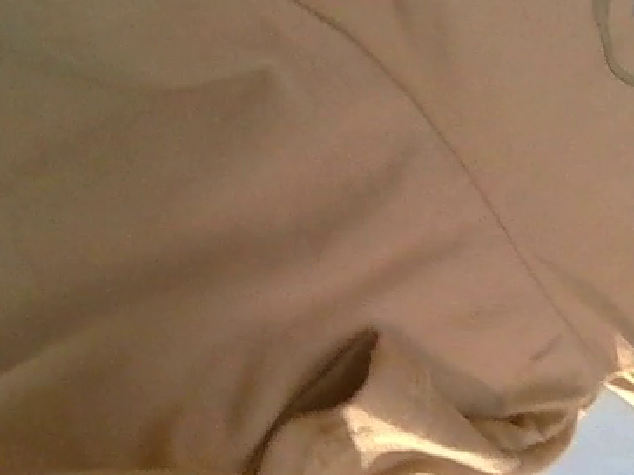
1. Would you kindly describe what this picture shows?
It is a close-up of a wrinkled tan-orange piece of fabric with a seam, with a small patch of a pale surface at the lower right.
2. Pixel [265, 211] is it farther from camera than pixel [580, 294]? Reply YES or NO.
NO.
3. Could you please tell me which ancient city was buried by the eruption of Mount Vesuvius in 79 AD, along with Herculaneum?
Pompeii
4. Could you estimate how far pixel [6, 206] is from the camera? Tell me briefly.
The range from the camera to pixel [6, 206] is 0.119 m.
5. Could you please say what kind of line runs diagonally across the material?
A thin, curved seam runs across it.
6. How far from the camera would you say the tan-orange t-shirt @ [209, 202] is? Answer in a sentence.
The camera's distance to the tan-orange t-shirt @ [209, 202] comes out to 0.130 m.
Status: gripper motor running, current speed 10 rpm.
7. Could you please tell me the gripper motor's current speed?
10 rpm
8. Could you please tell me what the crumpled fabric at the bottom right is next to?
It is next to a pale, bluish-white surface.
